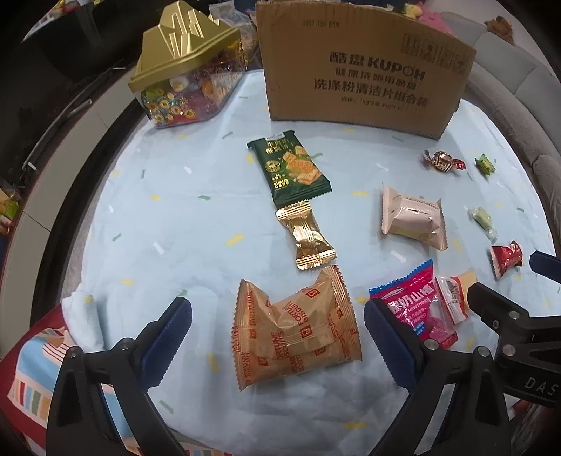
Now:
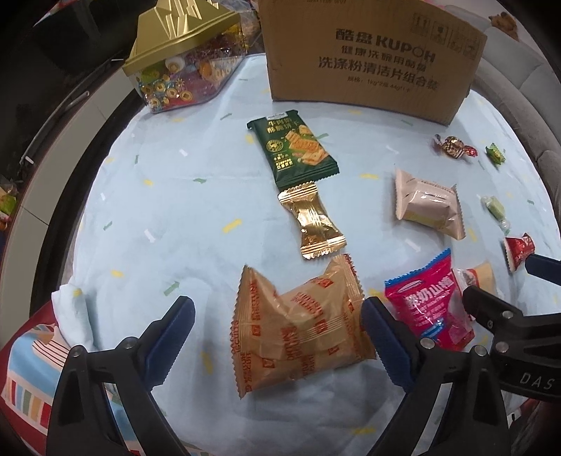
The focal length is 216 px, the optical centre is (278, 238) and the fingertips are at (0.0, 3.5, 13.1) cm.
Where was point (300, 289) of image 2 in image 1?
[291, 298]
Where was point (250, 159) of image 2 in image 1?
[250, 178]
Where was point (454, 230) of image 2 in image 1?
[437, 242]
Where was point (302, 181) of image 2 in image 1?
[297, 199]
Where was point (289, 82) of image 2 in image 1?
[287, 103]
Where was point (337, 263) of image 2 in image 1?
[326, 274]
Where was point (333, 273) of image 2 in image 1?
[321, 283]
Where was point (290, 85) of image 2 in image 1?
[287, 106]
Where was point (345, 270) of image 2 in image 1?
[333, 280]
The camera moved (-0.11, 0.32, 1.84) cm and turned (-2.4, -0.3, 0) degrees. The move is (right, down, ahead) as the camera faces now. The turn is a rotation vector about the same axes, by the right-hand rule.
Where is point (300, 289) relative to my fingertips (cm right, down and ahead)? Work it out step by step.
Match in image 1: (291, 298)
Lens distortion: small
With the camera's turn undone = (291, 298) rotated by (2.4, 0.3, 0) degrees = (292, 288)
Shift in x = 292 - 300 = -8 px, too small to triangulate
Depth ~ 11.1 cm
Right of the camera = (x - centre x) * depth / focal length = (300 - 278) * 11.1 / 216 = 1.1 cm
Down from the camera = (y - centre y) * depth / focal length = (289 - 238) * 11.1 / 216 = 2.6 cm
From the fingertips = (right, down, depth) - fingertips = (1.1, 2.6, 11.1) - (0.0, 3.5, 13.1) = (1.1, -0.9, -2.0) cm
Between the fingers? maybe
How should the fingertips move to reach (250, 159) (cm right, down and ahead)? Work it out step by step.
Match in image 1: (250, 178)
Lens distortion: small
With the camera's turn undone = (250, 178) rotated by (2.4, 0.3, 0) degrees = (251, 168)
Shift in y = 168 - 159 = 9 px, too small to triangulate
Depth ~ 17.8 cm
Right of the camera ~ -2.4 cm
Down from the camera ~ -6.9 cm
From the fingertips = (right, down, depth) - fingertips = (-2.4, -6.9, 17.8) - (0.0, 3.5, 13.1) = (-2.4, -10.4, 4.7) cm
Between the fingers? no
